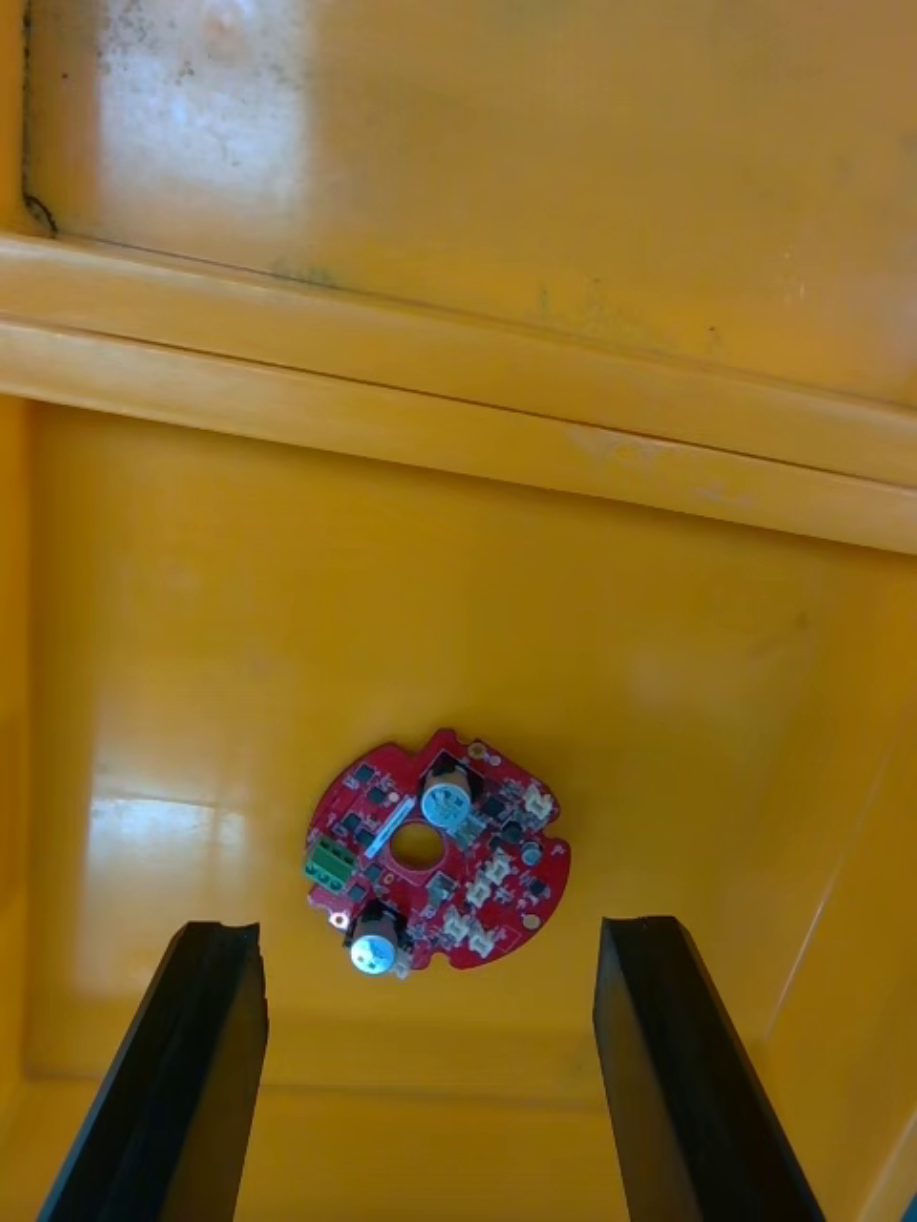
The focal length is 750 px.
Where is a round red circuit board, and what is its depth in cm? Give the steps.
Position in the image: (436, 854)
Edges: (333, 785), (539, 930)
Size in pixels = sqrt((539 - 333)^2 + (930 - 785)^2) = 252 px
Actual size: about 9.1 cm
Depth = focal length * actual size / size in pixels = 750 * 9.1 / 252 = 27.1 cm
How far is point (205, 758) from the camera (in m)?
0.255
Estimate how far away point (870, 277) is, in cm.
21.8
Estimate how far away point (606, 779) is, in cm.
26.8
